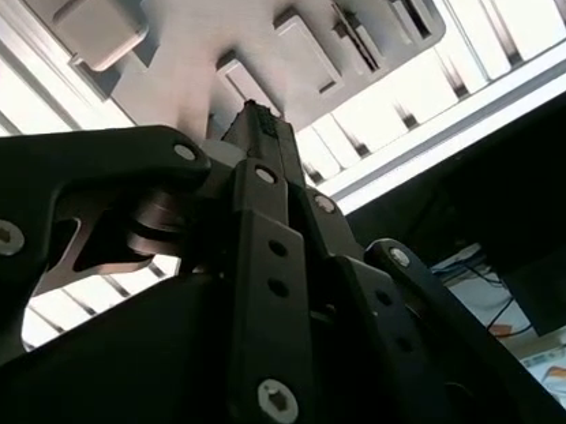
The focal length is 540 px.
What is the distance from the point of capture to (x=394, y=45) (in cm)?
35.8

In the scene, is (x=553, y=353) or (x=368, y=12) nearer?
(x=368, y=12)

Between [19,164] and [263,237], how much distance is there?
44 millimetres

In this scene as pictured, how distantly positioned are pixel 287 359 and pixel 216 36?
0.30m

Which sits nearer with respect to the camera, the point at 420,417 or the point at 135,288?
the point at 420,417

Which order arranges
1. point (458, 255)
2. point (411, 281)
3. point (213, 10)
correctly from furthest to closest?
point (458, 255) > point (213, 10) > point (411, 281)

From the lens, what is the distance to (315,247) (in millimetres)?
113

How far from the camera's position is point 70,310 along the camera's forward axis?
479 millimetres

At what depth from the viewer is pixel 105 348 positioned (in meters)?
0.07

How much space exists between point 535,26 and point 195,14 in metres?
0.22

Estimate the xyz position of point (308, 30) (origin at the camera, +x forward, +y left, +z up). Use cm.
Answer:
(33.6, -1.6, 11.4)

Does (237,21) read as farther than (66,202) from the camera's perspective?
Yes

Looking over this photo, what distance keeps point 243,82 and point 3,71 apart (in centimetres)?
16.8

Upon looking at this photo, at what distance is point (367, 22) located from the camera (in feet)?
1.14

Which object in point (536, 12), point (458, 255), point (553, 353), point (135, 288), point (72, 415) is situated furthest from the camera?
point (553, 353)

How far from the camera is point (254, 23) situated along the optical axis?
1.117 feet

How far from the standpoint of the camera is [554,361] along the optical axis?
5.312ft

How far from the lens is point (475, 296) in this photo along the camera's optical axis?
4.719 feet

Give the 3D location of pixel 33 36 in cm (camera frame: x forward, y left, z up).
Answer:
(33.9, 16.7, 11.8)

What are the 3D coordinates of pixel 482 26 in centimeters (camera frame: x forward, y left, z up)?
(36.3, -13.1, 12.3)

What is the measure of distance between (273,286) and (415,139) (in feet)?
1.11

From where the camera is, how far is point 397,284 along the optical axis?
0.12 metres

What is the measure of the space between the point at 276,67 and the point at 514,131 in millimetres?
1147
